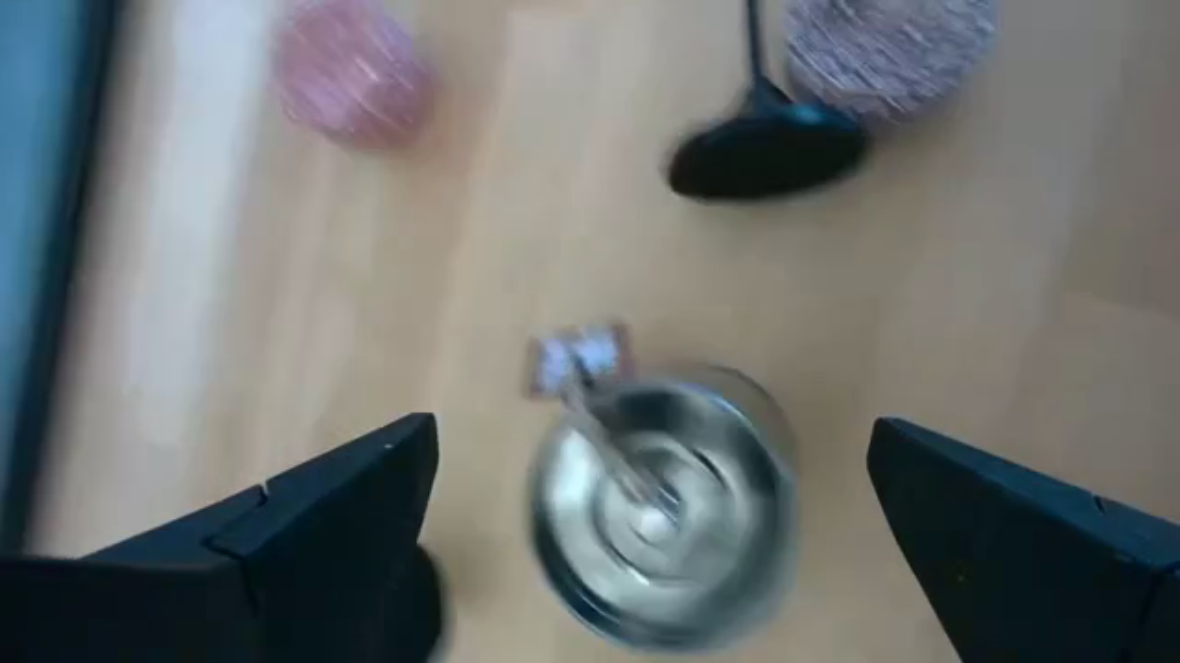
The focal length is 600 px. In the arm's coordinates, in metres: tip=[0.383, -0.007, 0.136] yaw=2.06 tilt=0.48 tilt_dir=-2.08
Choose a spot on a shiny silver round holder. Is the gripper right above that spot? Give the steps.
Shiny silver round holder: at (659, 507)
Going straight down, the gripper lands at: (689, 416)
Error right in the picture ≈ -0.008 m
Error up in the picture ≈ -0.025 m
Picture right, in the arm's axes = (cos(yaw), sin(yaw)) = (cos(2.06), sin(2.06)) = (-0.470, 0.883)
Picture up, in the arm's axes = (-sin(yaw), cos(yaw)) = (-0.883, -0.470)
Move = error right · picture right + error up · picture up = -0.008 · (-0.470, 0.883) + (-0.025) · (-0.883, -0.470) = (0.026, 0.005) m
Target = tip + move = (0.383, -0.007) + (0.026, 0.005) = (0.409, -0.002) m
Length of the move = √(0.026² + 0.005²) = 0.026 m
Lined up (within 0.02 m)? 0.026 ≥ 0.02, so no
